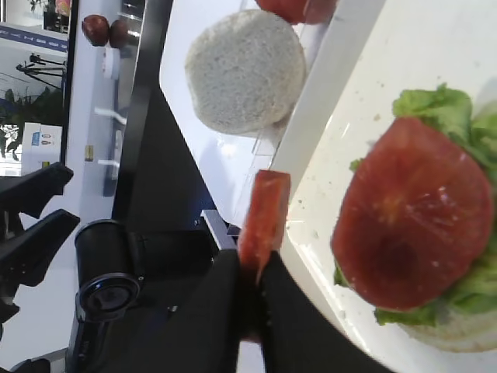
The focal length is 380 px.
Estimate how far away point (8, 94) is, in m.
3.499
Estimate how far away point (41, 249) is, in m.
0.335
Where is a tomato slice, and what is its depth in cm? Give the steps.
Position in the image: (413, 227)
Endpoints: (354, 176), (467, 269)
Size in pixels = √((467 - 354)² + (269 - 176)²) = 146 px
Physical size ≈ 6.0 cm
Depth = focal length · physical size / size in pixels = 380 · 6.0 / 146 = 15.6 cm
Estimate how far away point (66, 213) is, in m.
0.336
